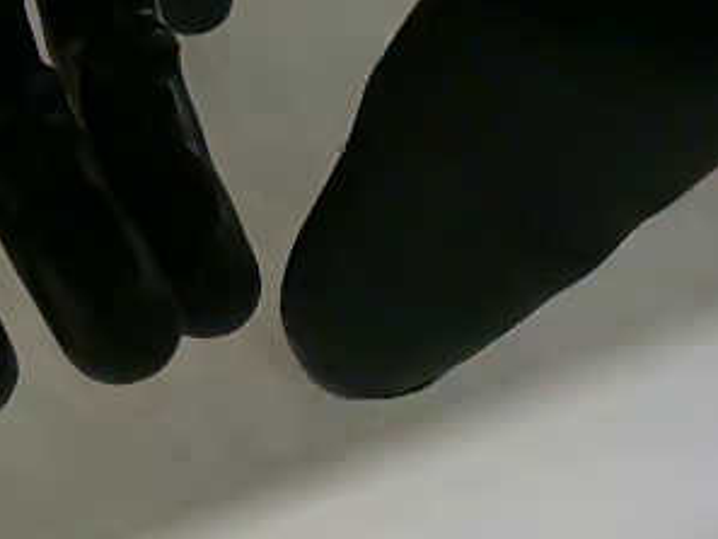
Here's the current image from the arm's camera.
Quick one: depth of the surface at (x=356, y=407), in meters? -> 0.710 m or so.
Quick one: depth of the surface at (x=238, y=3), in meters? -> 0.670 m or so.
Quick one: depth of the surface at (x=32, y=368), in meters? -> 0.610 m or so.
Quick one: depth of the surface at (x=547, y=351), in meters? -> 0.781 m or so.
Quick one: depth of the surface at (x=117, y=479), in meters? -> 0.634 m or so.
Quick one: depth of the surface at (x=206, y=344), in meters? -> 0.661 m or so.
